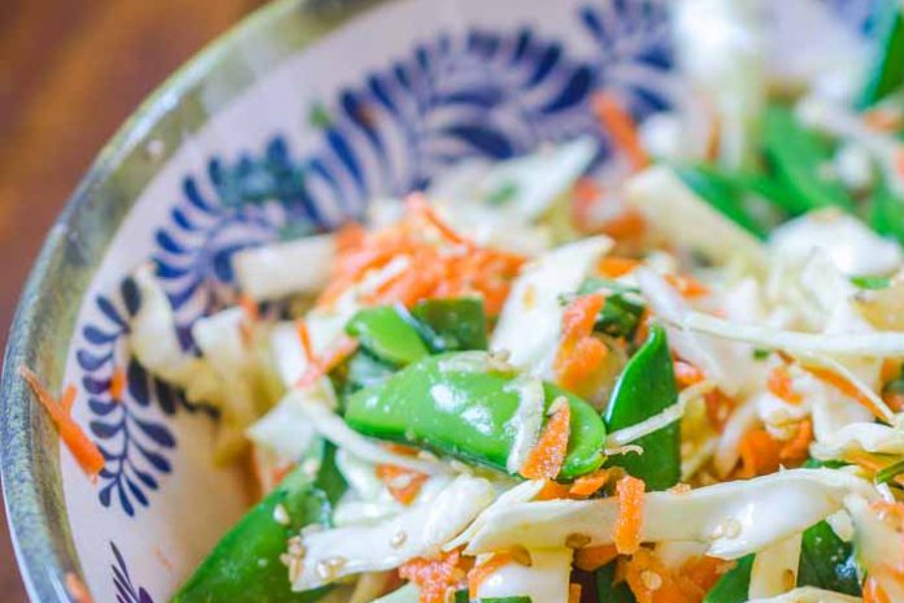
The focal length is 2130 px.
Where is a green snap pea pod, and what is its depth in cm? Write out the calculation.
Location: (466, 413)
Opposite edges: (351, 395), (604, 436)
Apparent size = sqrt((604 - 351)^2 + (436 - 395)^2) = 256 px
Physical size ≈ 4.2 cm
Distance from the camera = focal length * physical size / apparent size = 2130 * 4.2 / 256 = 34.9 cm
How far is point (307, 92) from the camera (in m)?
0.439
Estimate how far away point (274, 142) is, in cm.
43.3
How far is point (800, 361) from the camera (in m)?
0.361
